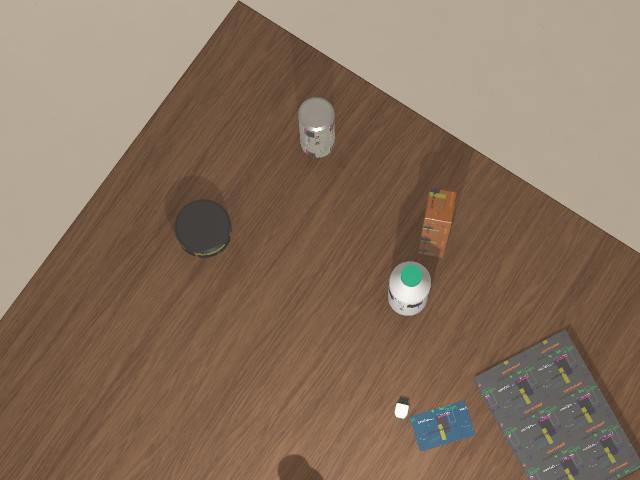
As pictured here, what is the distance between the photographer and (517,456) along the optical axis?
2295mm

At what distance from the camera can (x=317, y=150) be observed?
2390 millimetres

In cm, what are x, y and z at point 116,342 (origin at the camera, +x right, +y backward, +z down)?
(-30.5, -235.9, 15.4)

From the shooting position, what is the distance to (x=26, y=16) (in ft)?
10.487

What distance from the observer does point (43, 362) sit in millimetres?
2353

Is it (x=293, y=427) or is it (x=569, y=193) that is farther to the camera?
(x=569, y=193)

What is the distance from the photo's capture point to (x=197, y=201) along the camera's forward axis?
7.802ft

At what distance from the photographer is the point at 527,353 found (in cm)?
233.3

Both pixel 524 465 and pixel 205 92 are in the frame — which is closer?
pixel 524 465

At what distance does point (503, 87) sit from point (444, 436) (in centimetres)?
103.5

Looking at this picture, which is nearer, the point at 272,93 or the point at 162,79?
the point at 272,93

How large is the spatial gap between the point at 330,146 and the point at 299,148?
58 millimetres

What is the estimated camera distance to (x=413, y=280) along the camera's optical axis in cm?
223.6

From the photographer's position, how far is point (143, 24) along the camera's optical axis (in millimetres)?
3188

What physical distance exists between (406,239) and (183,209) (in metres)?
0.341

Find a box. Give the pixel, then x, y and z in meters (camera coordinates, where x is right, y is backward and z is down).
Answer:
(437, 222), at (0.165, -2.204, -0.025)

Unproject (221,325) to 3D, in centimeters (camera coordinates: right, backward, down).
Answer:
(-14.8, -236.4, 12.8)

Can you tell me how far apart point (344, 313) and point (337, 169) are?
0.745ft

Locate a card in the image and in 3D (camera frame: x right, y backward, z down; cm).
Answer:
(442, 425), at (18.1, -231.9, 27.3)
